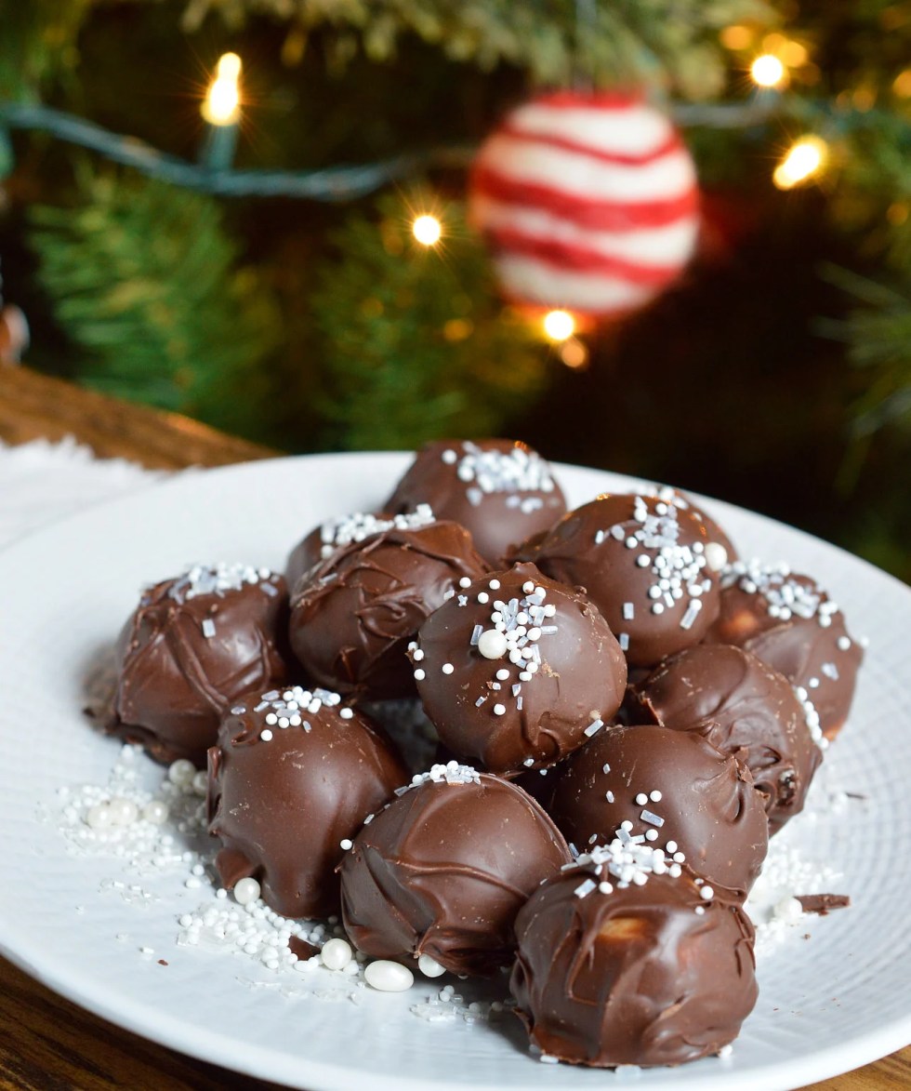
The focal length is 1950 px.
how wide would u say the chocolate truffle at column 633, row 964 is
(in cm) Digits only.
3.5

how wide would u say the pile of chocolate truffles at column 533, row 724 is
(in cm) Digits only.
12.1

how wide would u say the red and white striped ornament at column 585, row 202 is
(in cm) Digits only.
5.6

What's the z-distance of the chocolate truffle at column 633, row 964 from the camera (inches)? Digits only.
12.0

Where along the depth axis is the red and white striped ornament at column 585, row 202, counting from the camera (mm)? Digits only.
462

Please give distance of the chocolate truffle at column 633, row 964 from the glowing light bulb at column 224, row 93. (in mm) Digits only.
255

